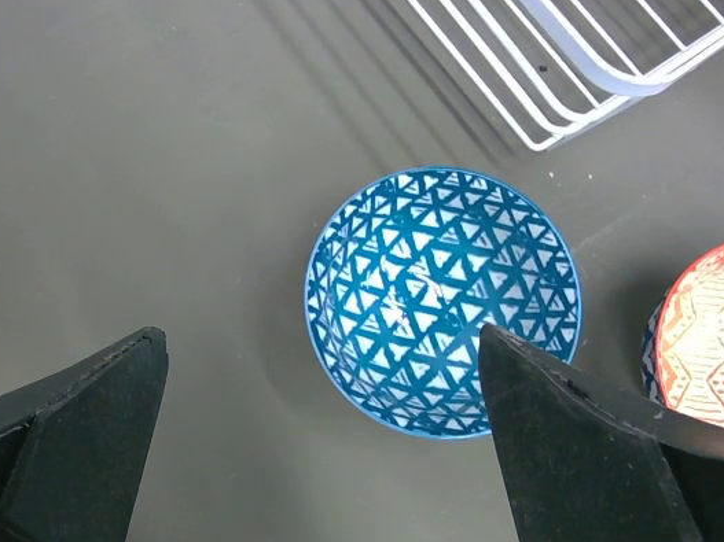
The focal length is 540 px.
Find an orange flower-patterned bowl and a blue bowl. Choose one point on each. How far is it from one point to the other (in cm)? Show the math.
Orange flower-patterned bowl: pixel (704, 317), depth ≈ 26.4 cm
Blue bowl: pixel (438, 253), depth ≈ 27.5 cm
Gap in the image plane ≈ 13.4 cm
Depth gap = 27.5 - 26.4 = 1.1 cm
Distance = sqrt(gap in the image plane^2 + depth gap^2) = sqrt(13.4^2 + 1.1^2) = 13.4 cm
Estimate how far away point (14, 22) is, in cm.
33.1
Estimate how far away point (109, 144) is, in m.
0.311
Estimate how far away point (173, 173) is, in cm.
30.5
